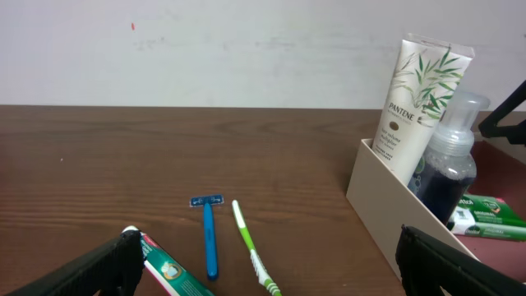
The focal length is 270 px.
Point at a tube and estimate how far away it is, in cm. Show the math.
Location: (433, 60)
Edge pixels: (381, 159), (442, 41)
Apparent size = √((442 − 381)² + (159 − 41)²) = 133 px
Actual size ≈ 12.5 cm
Distance = focal length × actual size ÷ apparent size = 270 × 12.5 ÷ 133 = 25.4 cm
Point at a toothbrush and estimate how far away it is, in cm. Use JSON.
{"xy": [265, 280], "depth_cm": 24.8}
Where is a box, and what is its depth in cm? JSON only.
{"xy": [388, 206], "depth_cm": 27.5}
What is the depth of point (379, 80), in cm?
60.6
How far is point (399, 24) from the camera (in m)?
0.543
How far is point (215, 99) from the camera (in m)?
0.601
